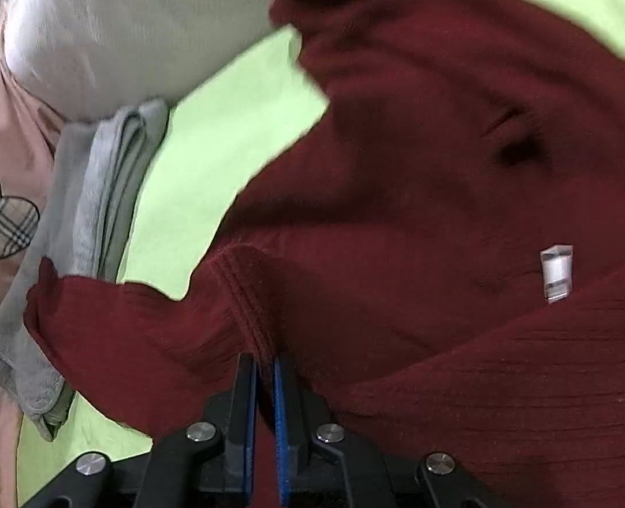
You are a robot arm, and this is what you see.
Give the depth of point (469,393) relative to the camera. 11.8 cm
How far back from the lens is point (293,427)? 7.9 cm
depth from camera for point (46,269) 40.8 cm
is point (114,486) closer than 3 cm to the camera no
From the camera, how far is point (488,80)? 15.8 cm
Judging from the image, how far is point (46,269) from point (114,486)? 49.4 cm
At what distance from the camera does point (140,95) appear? 43.9 cm
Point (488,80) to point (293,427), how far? 18.7 cm
